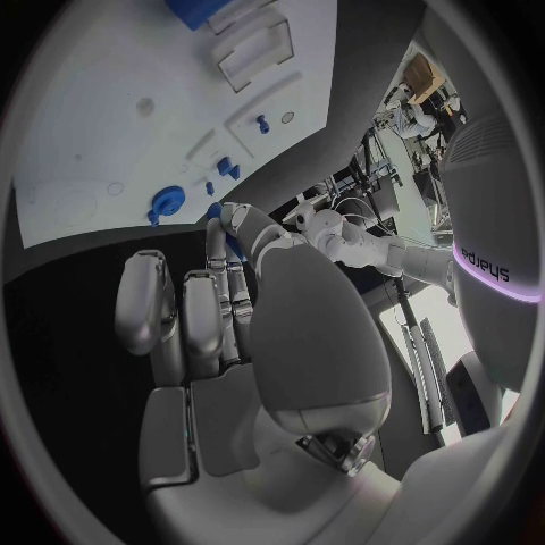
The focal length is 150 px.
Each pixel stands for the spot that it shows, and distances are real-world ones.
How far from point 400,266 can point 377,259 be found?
0.098 metres

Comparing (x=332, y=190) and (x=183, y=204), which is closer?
(x=183, y=204)

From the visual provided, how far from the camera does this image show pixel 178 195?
0.222 m

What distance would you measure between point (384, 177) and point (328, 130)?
1.587 metres

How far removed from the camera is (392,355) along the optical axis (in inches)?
60.96

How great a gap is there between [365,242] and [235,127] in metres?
0.415

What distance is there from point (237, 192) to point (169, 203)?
203 millimetres

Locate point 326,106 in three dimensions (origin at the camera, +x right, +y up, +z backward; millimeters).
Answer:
(102, 237, -199)

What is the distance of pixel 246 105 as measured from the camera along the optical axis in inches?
5.79

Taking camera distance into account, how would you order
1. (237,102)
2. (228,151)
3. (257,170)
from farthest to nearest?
(257,170), (228,151), (237,102)

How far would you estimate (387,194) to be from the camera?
4.182ft

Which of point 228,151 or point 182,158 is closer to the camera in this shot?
point 182,158

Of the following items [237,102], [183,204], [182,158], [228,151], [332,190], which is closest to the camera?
[237,102]

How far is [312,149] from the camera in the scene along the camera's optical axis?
349 mm

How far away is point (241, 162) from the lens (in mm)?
257

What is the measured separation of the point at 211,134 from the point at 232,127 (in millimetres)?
28

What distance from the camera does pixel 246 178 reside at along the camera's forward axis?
0.341 meters

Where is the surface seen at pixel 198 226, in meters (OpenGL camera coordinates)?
(-0.215, 0.111, -0.425)

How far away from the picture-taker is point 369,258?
42.3cm

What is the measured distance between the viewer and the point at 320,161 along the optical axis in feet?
1.485

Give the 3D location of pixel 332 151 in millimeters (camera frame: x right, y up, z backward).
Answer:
(201, 311, -408)

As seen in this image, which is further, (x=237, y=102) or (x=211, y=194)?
(x=211, y=194)

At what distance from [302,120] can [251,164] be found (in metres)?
0.121
